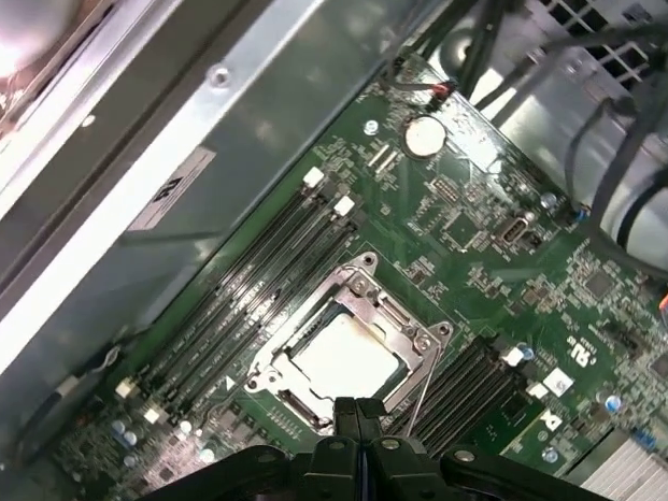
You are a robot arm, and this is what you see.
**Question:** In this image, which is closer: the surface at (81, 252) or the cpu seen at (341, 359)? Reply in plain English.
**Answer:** Out of the surface at (81, 252) and the cpu seen at (341, 359), closest to the camera is the surface at (81, 252).

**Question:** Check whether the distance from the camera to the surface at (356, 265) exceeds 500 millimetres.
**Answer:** no

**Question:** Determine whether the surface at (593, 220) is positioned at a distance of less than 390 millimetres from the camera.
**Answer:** yes

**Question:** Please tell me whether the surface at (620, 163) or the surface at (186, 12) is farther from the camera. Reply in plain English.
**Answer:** Depth comparison of the surface at (620, 163) and the surface at (186, 12): the farther is the surface at (620, 163).

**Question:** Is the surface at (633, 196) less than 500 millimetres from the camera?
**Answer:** yes

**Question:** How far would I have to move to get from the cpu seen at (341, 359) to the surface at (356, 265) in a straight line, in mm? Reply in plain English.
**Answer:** From the cpu seen at (341, 359) to the surface at (356, 265) it is 51 millimetres.

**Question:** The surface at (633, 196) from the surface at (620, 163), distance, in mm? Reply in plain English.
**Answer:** Straight-line distance, the surface at (633, 196) to the surface at (620, 163): 87 millimetres.

